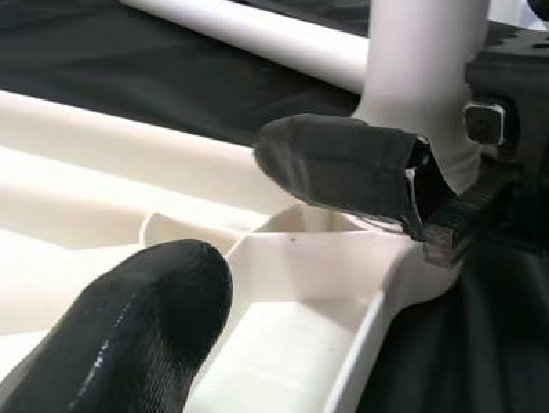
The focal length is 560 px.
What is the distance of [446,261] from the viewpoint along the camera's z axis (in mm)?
125

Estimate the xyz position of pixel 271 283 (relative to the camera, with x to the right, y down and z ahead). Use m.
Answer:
(0.000, 0.024, 0.176)

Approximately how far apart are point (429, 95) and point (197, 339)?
10.1 cm

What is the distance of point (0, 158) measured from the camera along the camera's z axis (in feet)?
0.87

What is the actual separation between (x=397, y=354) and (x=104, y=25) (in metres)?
0.37

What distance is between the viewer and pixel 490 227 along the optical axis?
13.8 centimetres

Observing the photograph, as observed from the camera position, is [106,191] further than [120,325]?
Yes

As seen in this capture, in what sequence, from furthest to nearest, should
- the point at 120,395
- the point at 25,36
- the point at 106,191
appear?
the point at 25,36, the point at 106,191, the point at 120,395

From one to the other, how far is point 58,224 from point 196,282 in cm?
15.4

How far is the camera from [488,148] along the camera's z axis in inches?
5.39

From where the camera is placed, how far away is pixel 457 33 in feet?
0.49

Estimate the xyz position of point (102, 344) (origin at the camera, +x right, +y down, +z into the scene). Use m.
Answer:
(-0.019, 0.016, 0.065)

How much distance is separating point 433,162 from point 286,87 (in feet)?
0.74

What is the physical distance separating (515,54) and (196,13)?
32.1 centimetres

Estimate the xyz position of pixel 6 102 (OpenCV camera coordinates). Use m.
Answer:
(-0.117, -0.045, 0.265)

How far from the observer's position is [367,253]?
17.0 centimetres

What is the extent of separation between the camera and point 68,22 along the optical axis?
45.9 centimetres

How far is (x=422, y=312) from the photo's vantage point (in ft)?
0.63

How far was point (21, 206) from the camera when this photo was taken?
23.0cm

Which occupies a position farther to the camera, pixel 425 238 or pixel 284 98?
pixel 284 98

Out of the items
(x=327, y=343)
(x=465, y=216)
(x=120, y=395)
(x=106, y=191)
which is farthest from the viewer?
(x=106, y=191)

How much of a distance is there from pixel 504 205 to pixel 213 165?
125mm

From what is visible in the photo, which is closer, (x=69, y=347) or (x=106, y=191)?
(x=69, y=347)
